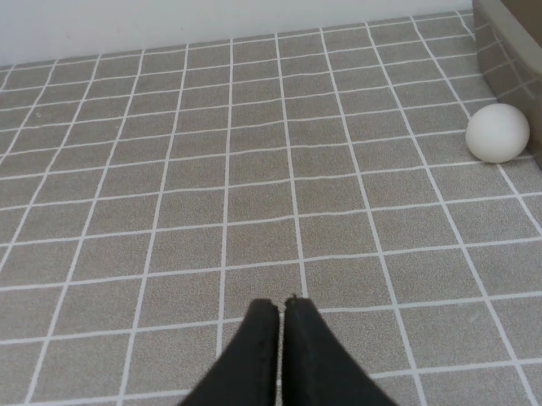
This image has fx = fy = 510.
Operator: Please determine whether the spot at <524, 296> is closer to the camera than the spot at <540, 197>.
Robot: yes
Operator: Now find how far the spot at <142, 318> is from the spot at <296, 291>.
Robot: 0.089 m
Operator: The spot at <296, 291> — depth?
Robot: 0.291 m
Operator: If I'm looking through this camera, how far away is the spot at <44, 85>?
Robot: 0.515 m
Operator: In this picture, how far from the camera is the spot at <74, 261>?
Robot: 0.326 m
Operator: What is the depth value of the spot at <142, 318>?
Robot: 0.288 m
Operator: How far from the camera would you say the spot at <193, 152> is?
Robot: 0.404 m
